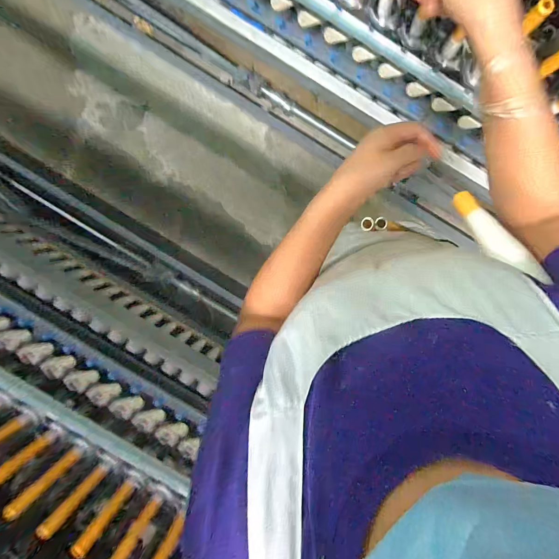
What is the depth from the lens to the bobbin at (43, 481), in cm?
63.1
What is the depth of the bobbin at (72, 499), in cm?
62.7
